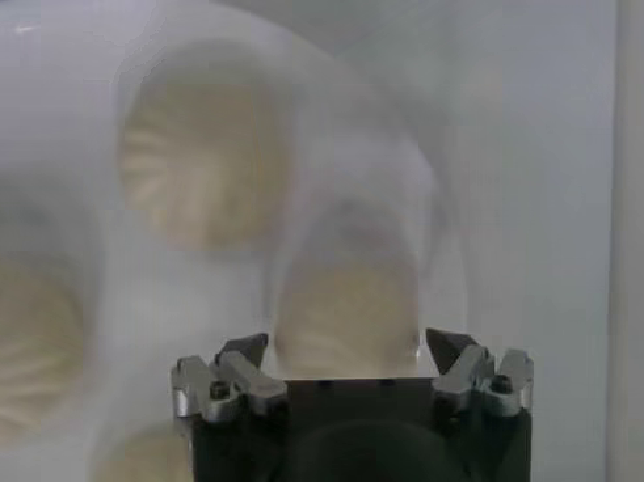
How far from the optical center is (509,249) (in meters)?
0.290

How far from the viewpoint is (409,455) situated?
0.127 metres

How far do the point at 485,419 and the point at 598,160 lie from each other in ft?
0.832

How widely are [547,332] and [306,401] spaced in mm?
222

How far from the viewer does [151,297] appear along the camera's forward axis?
223 millimetres

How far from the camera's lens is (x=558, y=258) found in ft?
0.993

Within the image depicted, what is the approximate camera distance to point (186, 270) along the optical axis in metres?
0.228

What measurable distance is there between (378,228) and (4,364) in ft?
0.603

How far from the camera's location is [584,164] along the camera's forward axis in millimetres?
308

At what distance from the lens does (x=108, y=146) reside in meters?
0.212

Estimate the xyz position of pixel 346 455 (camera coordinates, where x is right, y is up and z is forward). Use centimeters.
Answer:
(0.8, -6.4, 12.7)

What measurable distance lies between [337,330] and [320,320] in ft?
0.038

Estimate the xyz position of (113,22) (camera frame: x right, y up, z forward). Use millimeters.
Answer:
(-94, 98, 198)

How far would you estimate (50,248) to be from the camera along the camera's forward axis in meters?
0.208

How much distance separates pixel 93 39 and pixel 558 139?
0.289 metres

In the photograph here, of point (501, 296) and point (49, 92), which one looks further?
point (501, 296)

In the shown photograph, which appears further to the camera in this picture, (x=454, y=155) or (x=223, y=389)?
(x=454, y=155)

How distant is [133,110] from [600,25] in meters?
0.325

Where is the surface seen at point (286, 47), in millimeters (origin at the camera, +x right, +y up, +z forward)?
(-17, 96, 217)

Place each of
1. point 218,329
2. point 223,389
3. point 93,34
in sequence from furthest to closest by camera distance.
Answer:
point 218,329, point 93,34, point 223,389

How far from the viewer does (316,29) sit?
0.248m

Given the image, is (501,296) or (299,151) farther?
(501,296)

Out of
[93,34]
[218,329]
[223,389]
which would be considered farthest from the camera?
[218,329]
